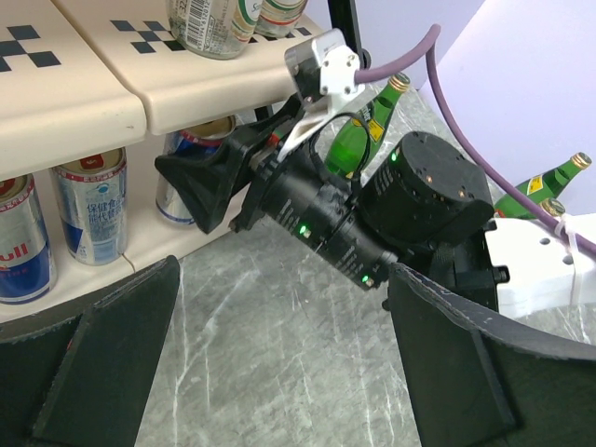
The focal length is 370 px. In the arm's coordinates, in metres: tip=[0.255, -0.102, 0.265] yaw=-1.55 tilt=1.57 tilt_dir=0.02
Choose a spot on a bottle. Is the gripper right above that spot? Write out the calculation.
Bottle: at (346, 151)
Spot straight below the gripper: (187, 408)
Offset right in the picture ≈ 0.157 m
Offset up in the picture ≈ 0.364 m
Picture right, in the arm's axes = (cos(yaw), sin(yaw)) = (cos(-1.55), sin(-1.55)) = (0.021, -1.000)
Picture up, in the arm's axes = (-sin(yaw), cos(yaw)) = (1.000, 0.021)
Move = offset right × picture right + offset up × picture up = 0.157 × (0.021, -1.000) + 0.364 × (1.000, 0.021) = (0.367, -0.149) m
Goal = tip + move = (0.255, -0.102) + (0.367, -0.149) = (0.622, -0.251) m
Distance to move = √(0.367² + (-0.149)²) = 0.396 m
Lined up (within 0.02 m)? 0.396 ≥ 0.02, so no
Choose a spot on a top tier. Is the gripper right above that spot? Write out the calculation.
Top tier: at (184, 88)
Spot straight below the gripper: (187, 408)
Offset right in the picture ≈ -0.064 m
Offset up in the picture ≈ 0.132 m
Picture right, in the arm's axes = (cos(yaw), sin(yaw)) = (cos(-1.55), sin(-1.55)) = (0.021, -1.000)
Picture up, in the arm's axes = (-sin(yaw), cos(yaw)) = (1.000, 0.021)
Move = offset right × picture right + offset up × picture up = -0.064 × (0.021, -1.000) + 0.132 × (1.000, 0.021) = (0.131, 0.067) m
Goal = tip + move = (0.255, -0.102) + (0.131, 0.067) = (0.386, -0.035) m
Distance to move = √(0.131² + 0.067²) = 0.147 m
Lined up (within 0.02 m)? 0.147 ≥ 0.02, so no
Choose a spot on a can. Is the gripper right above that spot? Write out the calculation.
Can: at (89, 185)
Spot straight below the gripper: (187, 408)
Offset right in the picture ≈ -0.113 m
Offset up in the picture ≈ 0.101 m
Picture right, in the arm's axes = (cos(yaw), sin(yaw)) = (cos(-1.55), sin(-1.55)) = (0.021, -1.000)
Picture up, in the arm's axes = (-sin(yaw), cos(yaw)) = (1.000, 0.021)
Move = offset right × picture right + offset up × picture up = -0.113 × (0.021, -1.000) + 0.101 × (1.000, 0.021) = (0.099, 0.115) m
Goal = tip + move = (0.255, -0.102) + (0.099, 0.115) = (0.354, 0.013) m
Distance to move = √(0.099² + 0.115²) = 0.152 m
Lined up (within 0.02 m)? 0.152 ≥ 0.02, so no
